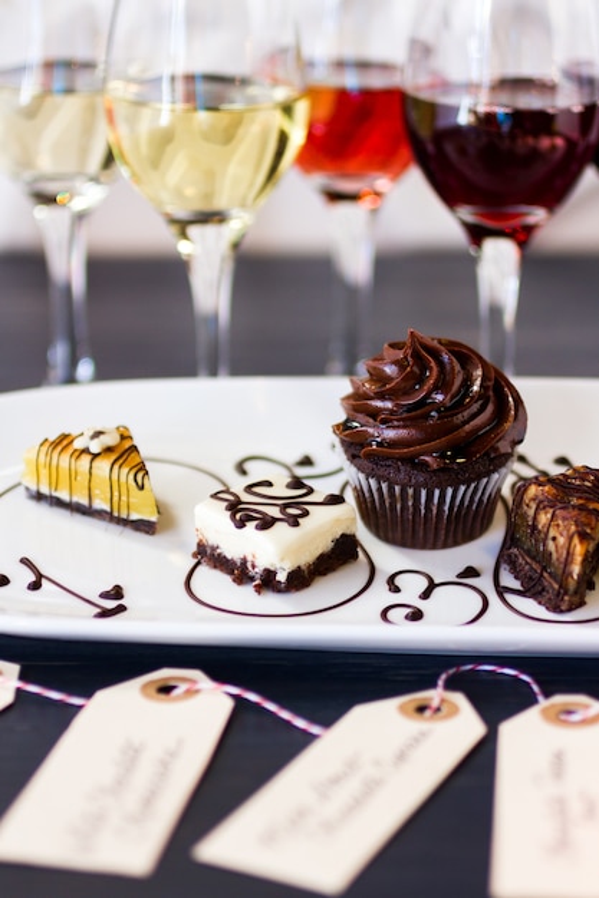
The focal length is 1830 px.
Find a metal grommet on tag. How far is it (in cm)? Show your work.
Location: (427, 709)
Endpoints: (398, 707), (458, 710)
Size in the image = √((458 - 398)² + (710 - 707)²) = 60 px
Real size ≈ 1.7 cm
Depth = focal length · real size / size in the image = 1830 · 1.7 / 60 = 51.9 cm
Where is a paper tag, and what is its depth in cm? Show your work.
Location: (345, 793)
Endpoints: (230, 868), (471, 707)
Size in the image = √((471 - 230)² + (868 - 707)²) = 290 px
Real size ≈ 7.7 cm
Depth = focal length · real size / size in the image = 1830 · 7.7 / 290 = 48.6 cm
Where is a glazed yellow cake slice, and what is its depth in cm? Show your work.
Location: (94, 476)
Endpoints: (25, 454), (155, 501)
Size in the image = √((155 - 25)² + (501 - 454)²) = 138 px
Real size ≈ 4.8 cm
Depth = focal length · real size / size in the image = 1830 · 4.8 / 138 = 63.7 cm
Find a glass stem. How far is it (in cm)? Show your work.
Location: (66, 294)
Endpoints: (61, 207), (72, 382)
Size in the image = √((72 - 61)² + (382 - 207)²) = 175 px
Real size ≈ 8.1 cm
Depth = focal length · real size / size in the image = 1830 · 8.1 / 175 = 84.7 cm
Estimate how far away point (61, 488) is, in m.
0.63
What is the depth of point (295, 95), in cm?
71.2
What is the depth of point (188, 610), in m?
0.57
